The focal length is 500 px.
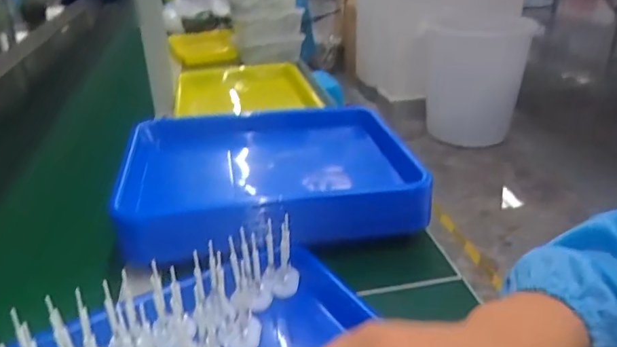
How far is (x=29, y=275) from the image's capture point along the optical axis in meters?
0.667

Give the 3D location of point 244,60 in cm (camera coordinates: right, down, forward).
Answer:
(-16.5, -29.3, 130.0)

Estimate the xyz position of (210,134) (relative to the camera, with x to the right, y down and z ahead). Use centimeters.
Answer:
(-13.7, -5.4, 69.9)

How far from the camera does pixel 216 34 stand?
126.4 cm

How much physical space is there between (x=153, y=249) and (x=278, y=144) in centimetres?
27.2

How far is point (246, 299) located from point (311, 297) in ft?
0.219

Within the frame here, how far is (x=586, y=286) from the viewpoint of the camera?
1.033 feet

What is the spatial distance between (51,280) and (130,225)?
0.903 feet

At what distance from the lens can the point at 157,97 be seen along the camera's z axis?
0.853 m

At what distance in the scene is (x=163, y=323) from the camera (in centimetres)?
41.7

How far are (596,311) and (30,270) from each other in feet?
2.149

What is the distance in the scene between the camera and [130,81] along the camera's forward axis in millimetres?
853

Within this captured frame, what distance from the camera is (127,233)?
48.4cm

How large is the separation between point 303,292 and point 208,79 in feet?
2.761

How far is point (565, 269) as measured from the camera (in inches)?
12.88

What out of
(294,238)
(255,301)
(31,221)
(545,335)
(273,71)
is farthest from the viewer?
(273,71)

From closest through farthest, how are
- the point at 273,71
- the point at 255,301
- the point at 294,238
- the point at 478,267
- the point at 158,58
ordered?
the point at 255,301, the point at 294,238, the point at 158,58, the point at 273,71, the point at 478,267

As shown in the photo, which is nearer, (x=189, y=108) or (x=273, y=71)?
(x=273, y=71)

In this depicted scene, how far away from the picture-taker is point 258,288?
46.3cm

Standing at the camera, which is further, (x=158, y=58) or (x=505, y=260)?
(x=505, y=260)

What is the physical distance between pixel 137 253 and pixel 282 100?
1.960 ft

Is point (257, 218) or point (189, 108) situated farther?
point (189, 108)

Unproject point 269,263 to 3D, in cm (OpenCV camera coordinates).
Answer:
(-3.8, 8.7, 48.7)
